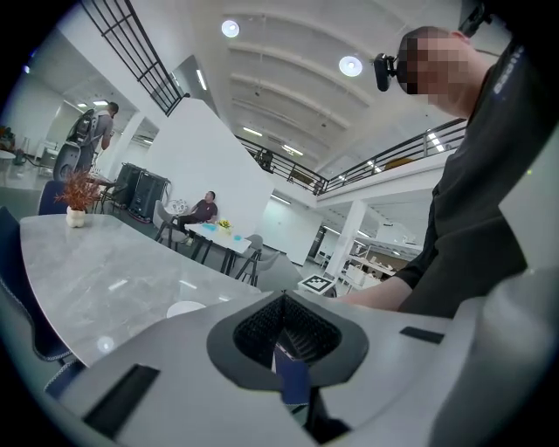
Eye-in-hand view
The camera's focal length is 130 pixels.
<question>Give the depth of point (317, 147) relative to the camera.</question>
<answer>I'd estimate 626.6 centimetres.</answer>
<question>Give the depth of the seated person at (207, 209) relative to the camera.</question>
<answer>I'd estimate 273.1 centimetres.</answer>
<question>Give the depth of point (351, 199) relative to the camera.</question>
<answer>I'd estimate 287.0 centimetres.</answer>
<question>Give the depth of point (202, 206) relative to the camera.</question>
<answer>I'd estimate 272.4 centimetres.</answer>
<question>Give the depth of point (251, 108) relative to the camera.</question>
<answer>I'd estimate 511.4 centimetres.</answer>
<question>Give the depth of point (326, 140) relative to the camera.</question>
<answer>I'd estimate 563.5 centimetres.</answer>
